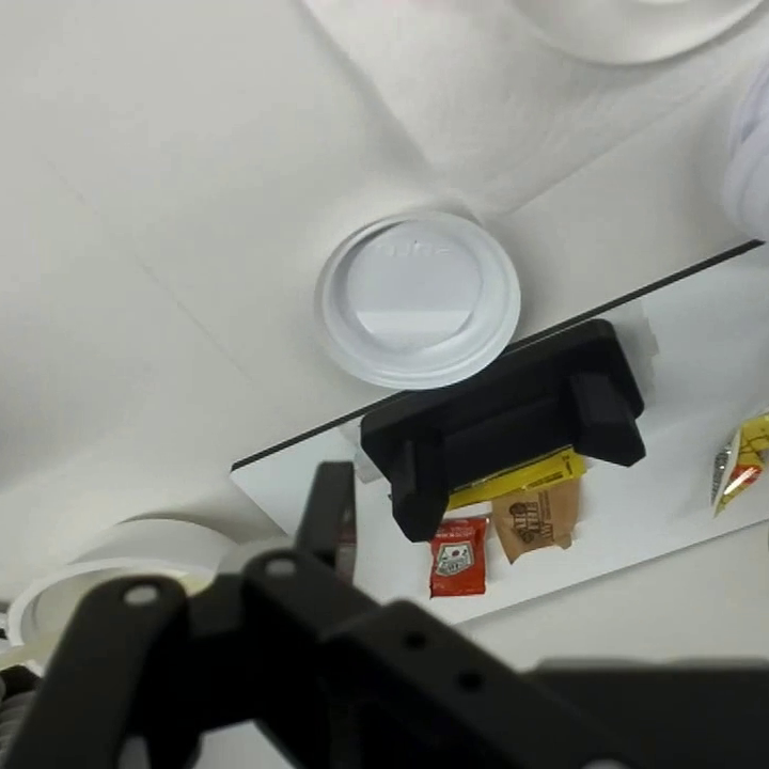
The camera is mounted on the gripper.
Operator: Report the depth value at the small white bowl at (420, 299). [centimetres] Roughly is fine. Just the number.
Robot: 36
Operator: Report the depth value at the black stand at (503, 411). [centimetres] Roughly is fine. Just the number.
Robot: 38
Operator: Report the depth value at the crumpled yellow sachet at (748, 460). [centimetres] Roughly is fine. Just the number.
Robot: 42
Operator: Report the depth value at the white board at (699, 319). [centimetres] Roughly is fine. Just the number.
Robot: 37
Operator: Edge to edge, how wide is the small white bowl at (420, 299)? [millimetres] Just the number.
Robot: 93
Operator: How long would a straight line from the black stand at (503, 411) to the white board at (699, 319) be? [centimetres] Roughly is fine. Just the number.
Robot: 10
